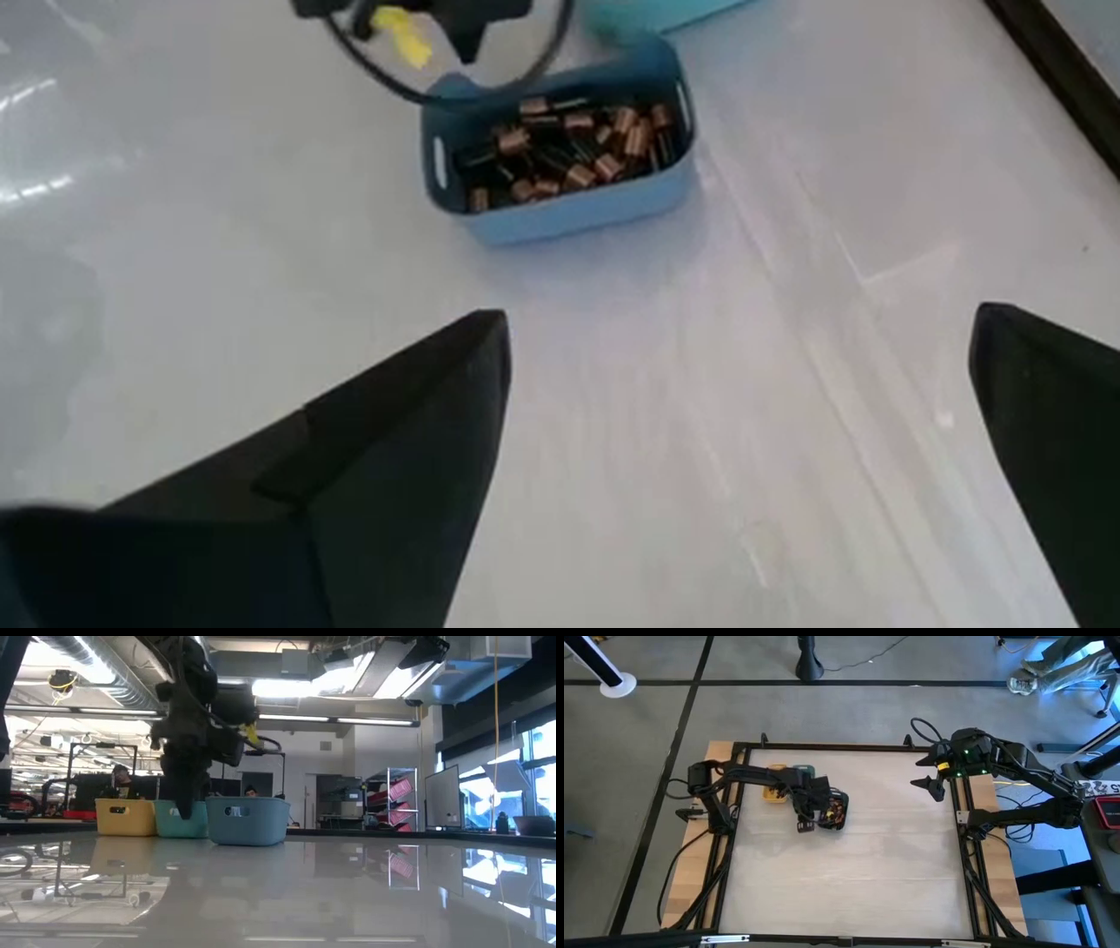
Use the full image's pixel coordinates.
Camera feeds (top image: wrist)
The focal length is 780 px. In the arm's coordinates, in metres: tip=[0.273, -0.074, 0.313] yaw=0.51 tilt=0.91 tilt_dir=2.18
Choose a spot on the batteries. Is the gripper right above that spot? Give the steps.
Batteries: pixel (564, 144)
Spot straight below the gripper: (764, 593)
Offset right in the picture ≈ -0.109 m
Offset up in the picture ≈ 0.252 m
Picture right, in the arm's axes = (cos(yaw), sin(yaw)) = (cos(0.51), sin(0.51)) = (0.873, 0.488)
Picture up, in the arm's axes = (-sin(yaw), cos(yaw)) = (-0.488, 0.873)
Move = offset right × picture right + offset up × picture up = -0.109 × (0.873, 0.488) + 0.252 × (-0.488, 0.873) = (-0.218, 0.167) m
Goal = tip + move = (0.273, -0.074) + (-0.218, 0.167) = (0.055, 0.093) m
Length of the move = √((-0.218)² + 0.167²) = 0.275 m
Lined up (within 0.02 m)? 0.275 ≥ 0.02, so no
